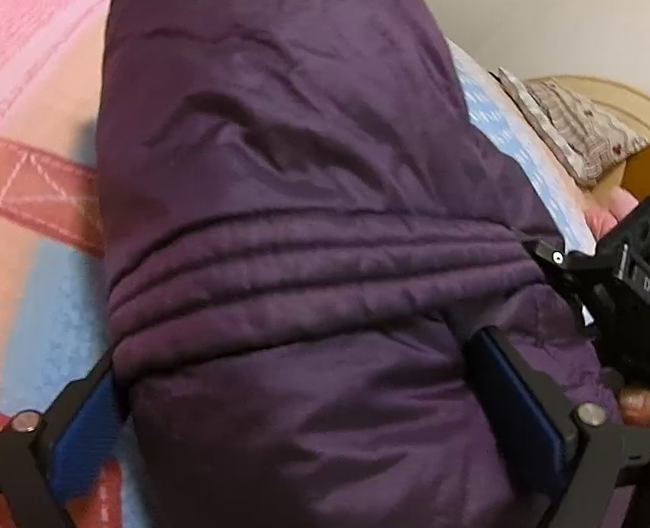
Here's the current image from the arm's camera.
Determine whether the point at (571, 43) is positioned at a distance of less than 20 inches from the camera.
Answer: no
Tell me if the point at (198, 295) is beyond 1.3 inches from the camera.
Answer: yes
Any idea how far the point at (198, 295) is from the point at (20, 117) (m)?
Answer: roughly 0.124 meters
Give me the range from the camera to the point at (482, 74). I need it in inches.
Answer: roughly 43.1 inches
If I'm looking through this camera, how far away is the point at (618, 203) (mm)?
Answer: roughly 800 millimeters
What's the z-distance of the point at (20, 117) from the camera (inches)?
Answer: roughly 4.5 inches
